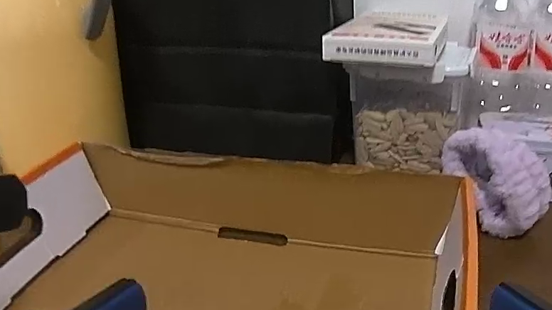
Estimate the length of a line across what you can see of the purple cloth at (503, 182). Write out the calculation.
Real size ≈ 9.4 cm
Edges: (468, 128), (532, 226)
Size in pixels = √((532 - 468)² + (226 - 128)²) = 117 px
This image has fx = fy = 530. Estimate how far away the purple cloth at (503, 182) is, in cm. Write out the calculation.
Depth = focal length × real size / size in pixels = 530 × 9.4 / 117 = 42.6 cm
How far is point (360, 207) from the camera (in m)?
0.386
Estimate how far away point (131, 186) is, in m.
0.434
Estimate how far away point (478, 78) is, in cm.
52.1
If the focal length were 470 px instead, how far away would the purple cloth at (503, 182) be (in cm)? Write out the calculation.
Depth = focal length × real size / size in pixels = 470 × 9.4 / 117 = 37.8 cm
